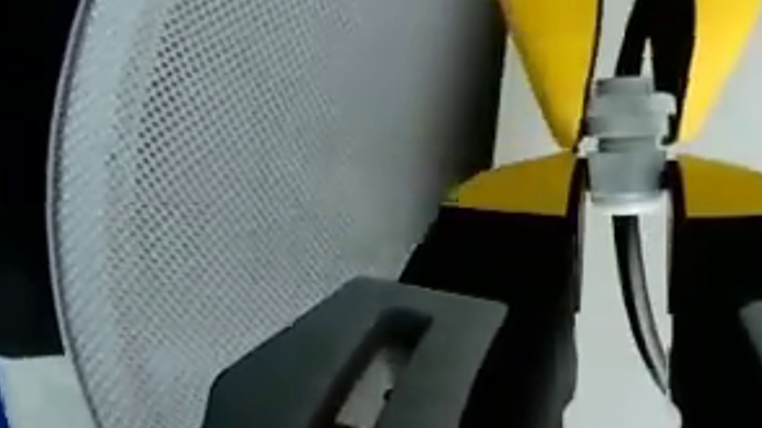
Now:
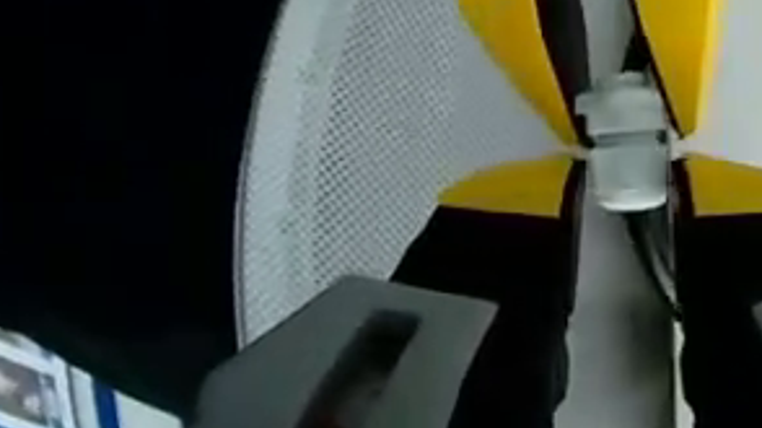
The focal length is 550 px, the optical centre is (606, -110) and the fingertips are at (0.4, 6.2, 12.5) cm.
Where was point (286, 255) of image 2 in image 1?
[107, 192]
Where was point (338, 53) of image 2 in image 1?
out of view
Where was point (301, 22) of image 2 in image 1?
out of view
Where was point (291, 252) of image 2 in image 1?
[113, 189]
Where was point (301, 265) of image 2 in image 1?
[124, 205]
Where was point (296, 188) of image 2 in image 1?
[123, 112]
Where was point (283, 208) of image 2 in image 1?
[108, 136]
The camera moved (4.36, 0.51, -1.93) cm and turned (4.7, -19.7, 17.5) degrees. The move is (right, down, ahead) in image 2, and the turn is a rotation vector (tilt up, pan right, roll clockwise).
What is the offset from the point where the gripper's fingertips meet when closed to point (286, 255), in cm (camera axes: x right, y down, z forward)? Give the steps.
In image 1: (107, 192)
Lens distortion: too large to triangulate
Depth by eye ~ 15.8 cm
Right of the camera ~ -13.0 cm
Down from the camera ~ 14.8 cm
Offset = (right, down, depth) - fingertips = (-13.0, 14.8, 15.8) - (0.4, 6.2, 12.5) = (-13.4, 8.6, 3.3) cm
Between the fingers? no
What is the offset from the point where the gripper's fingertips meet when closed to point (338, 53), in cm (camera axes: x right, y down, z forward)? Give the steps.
In image 1: out of view, so can't triangulate
Depth by eye ~ 22.7 cm
Right of the camera ~ -12.5 cm
Down from the camera ~ 7.6 cm
Offset = (right, down, depth) - fingertips = (-12.5, 7.6, 22.7) - (0.4, 6.2, 12.5) = (-12.9, 1.4, 10.2) cm
Between the fingers? no
